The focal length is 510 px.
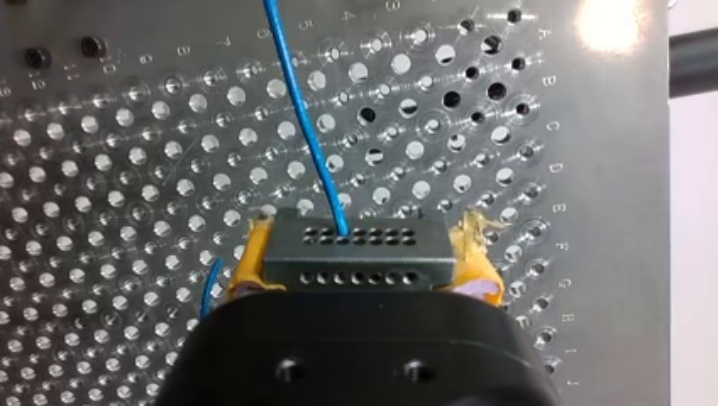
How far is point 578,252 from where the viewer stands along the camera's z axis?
0.25 m

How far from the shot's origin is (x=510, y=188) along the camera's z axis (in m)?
0.24

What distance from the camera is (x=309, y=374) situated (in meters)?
0.07

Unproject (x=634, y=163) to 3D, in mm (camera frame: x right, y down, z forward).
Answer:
(127, -21, 234)

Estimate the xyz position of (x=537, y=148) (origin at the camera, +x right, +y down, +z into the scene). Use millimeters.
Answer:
(84, -28, 237)

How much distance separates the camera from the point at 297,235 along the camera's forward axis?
0.12 meters

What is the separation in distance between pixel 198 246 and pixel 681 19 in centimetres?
26.9

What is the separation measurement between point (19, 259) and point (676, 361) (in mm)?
390

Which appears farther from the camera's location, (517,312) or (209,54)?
(517,312)

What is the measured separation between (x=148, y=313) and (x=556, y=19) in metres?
0.26

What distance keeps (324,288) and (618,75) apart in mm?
179

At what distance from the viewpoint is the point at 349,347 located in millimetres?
78

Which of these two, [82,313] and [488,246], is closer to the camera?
[488,246]

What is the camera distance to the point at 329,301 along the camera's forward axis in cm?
8.7

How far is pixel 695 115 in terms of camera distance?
255mm

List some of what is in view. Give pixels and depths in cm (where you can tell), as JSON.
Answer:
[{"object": "grey connector", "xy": [354, 246], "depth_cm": 11.6}, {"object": "blue cable", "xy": [305, 126]}, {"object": "perforated worktop", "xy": [104, 170], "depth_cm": 26.9}]

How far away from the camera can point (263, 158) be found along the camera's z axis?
25.6cm

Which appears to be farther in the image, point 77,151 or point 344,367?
point 77,151
